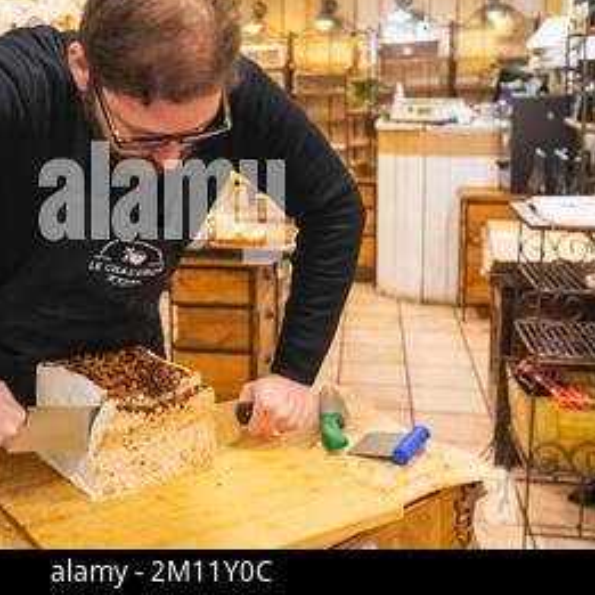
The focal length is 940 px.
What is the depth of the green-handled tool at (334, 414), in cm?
162.6
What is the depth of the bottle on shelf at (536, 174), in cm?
550.8
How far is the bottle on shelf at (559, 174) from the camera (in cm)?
518.8
